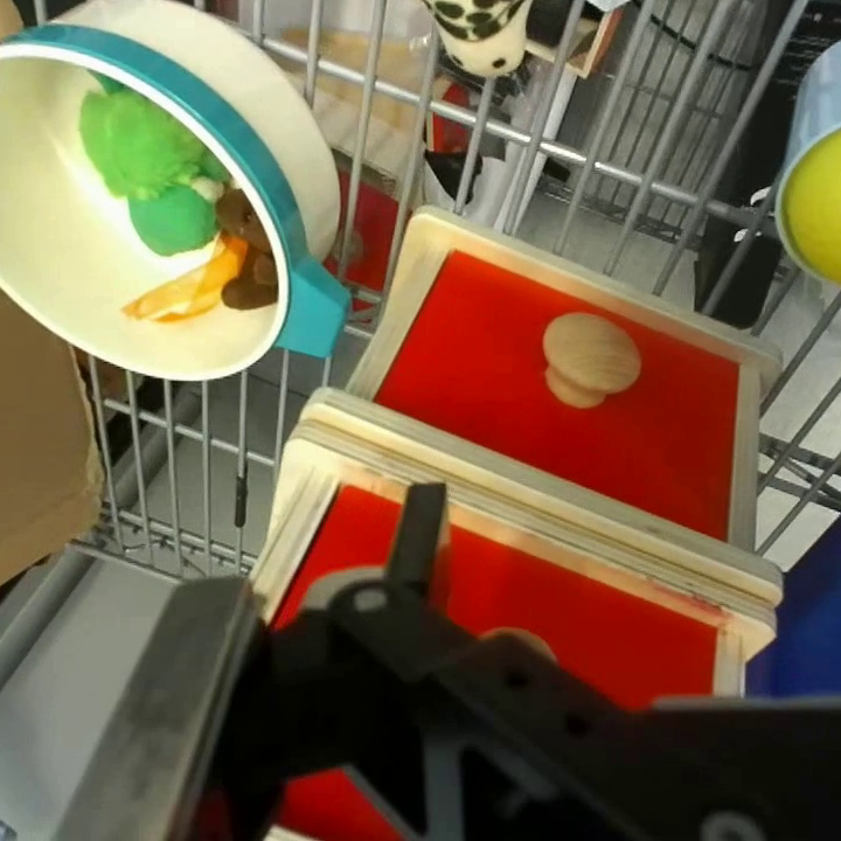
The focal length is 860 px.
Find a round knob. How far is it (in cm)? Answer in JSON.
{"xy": [591, 352], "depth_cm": 26.9}
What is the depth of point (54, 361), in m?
0.408
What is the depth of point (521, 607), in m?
0.226
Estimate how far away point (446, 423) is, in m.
0.253
